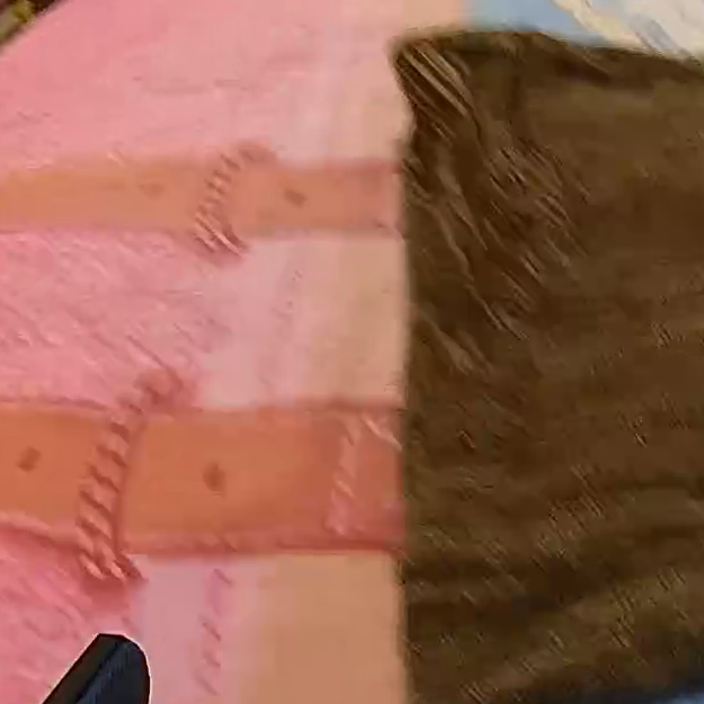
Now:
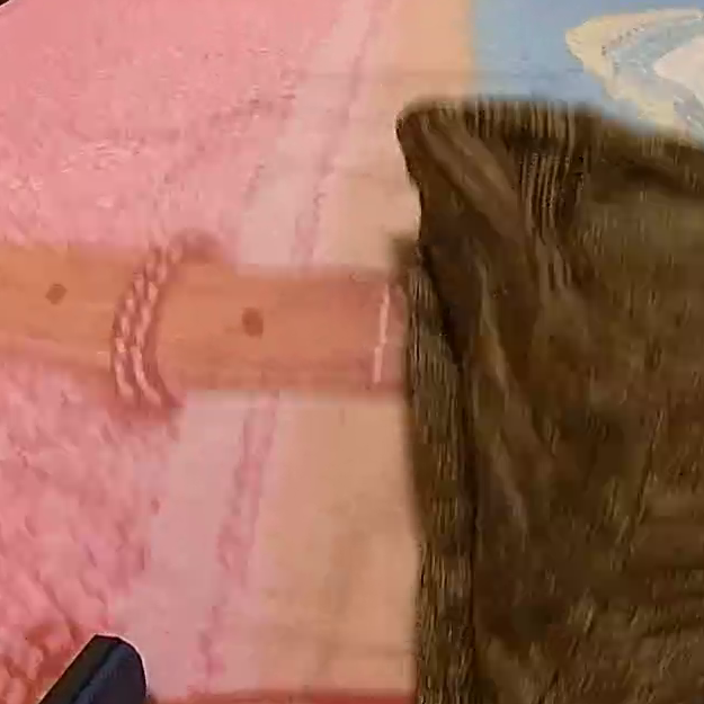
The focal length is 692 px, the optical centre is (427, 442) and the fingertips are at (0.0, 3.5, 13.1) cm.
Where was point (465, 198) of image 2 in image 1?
[434, 93]
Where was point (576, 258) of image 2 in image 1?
[518, 129]
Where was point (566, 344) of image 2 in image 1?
[502, 178]
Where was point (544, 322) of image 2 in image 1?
[486, 168]
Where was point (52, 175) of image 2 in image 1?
[129, 119]
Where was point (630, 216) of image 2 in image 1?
[559, 99]
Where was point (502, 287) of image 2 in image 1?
[458, 147]
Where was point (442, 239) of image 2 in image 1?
[419, 122]
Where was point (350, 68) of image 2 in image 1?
[365, 24]
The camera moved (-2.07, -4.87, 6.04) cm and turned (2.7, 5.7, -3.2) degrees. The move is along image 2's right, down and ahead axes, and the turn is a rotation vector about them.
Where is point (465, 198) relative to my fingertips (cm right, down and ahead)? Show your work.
Same point in image 1: (434, 93)
Lens distortion: large, but it has little effect on this depth
Corrected for the turn = (434, 93) rotated by (-2.7, -5.7, 3.2) degrees = (384, 131)
Disparity in x = 384 - 465 = -81 px
Pixels from centre = 384 - 427 = -43 px
Depth = (focal length * move right - pixels from centre * move ahead) / disparity = (692 * (-2.07) - (-43) * 6.04) / (-81) = (-1432.44 - (-259.72)) / (-81) = -1172.72 / (-81) = 14.5 cm
Right of the camera ~ 0.8 cm
Down from the camera ~ -5.3 cm
Offset = (right, down, depth) - fingertips = (0.8, -5.3, 14.5) - (0.0, 3.5, 13.1) = (0.8, -8.8, 1.4) cm
Between the fingers? no
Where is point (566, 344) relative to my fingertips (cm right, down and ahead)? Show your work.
Same point in image 1: (502, 178)
Lens distortion: too large to triangulate
Depth by eye ~ 14.2 cm
Right of the camera = (x - centre x) * depth / focal length = (566 - 427) * 14.2 / 692 = 2.9 cm
Down from the camera = (y - centre y) * depth / focal length = (344 - 442) * 14.2 / 692 = -2.0 cm
Offset = (right, down, depth) - fingertips = (2.9, -2.0, 14.2) - (0.0, 3.5, 13.1) = (2.9, -5.5, 1.1) cm
Between the fingers? no
